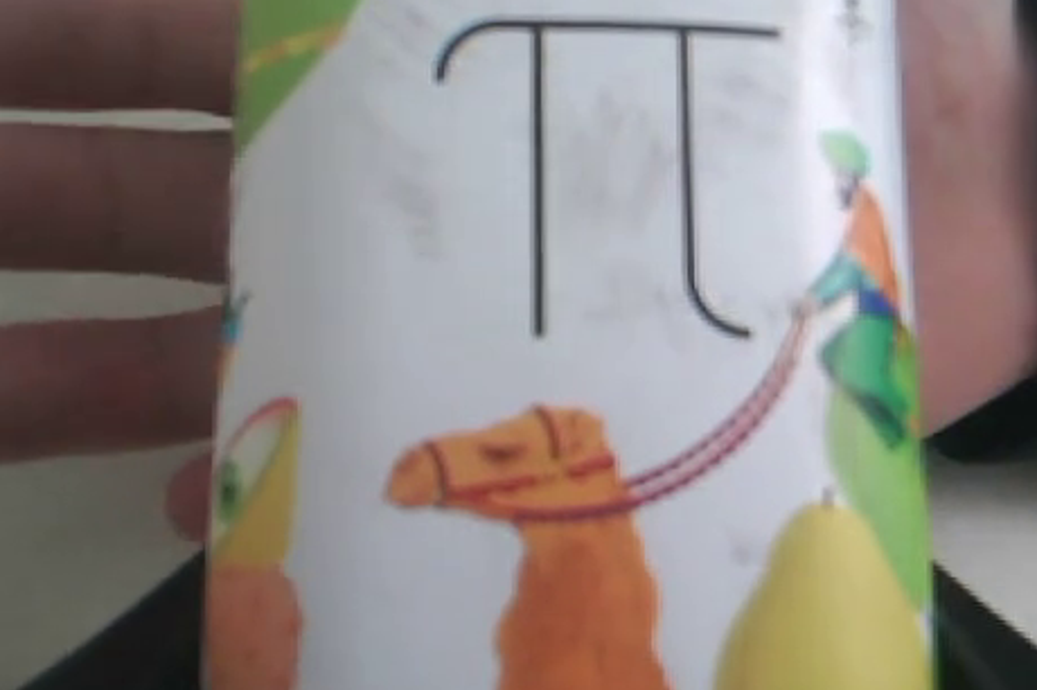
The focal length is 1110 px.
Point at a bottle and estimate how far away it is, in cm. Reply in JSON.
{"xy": [573, 384], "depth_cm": 7.9}
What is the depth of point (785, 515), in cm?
8.0
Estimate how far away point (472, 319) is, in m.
0.080
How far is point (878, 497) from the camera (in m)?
0.084
